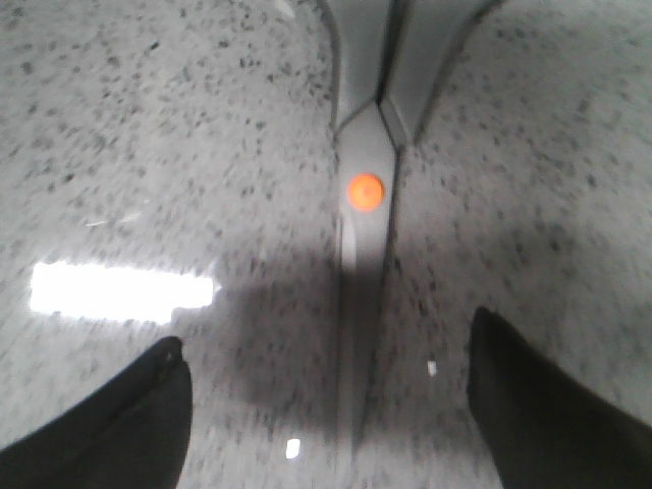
- Does the scissors at (392, 46) lie on the left-hand or right-hand side of the gripper?
= right
- From the wrist camera's point of view, how high or low is the orange pivot rivet at (365, 187) relative to the gripper's aim (centimetres)?
= up by 3.4
- distance camera the orange pivot rivet at (365, 187)
Answer in centimetres. Digits only.
= 13.7
- What is the forward (approach-axis) distance from the jaw tips to the scissors at (392, 46) (centimetres)? Digits only.
= 4.5
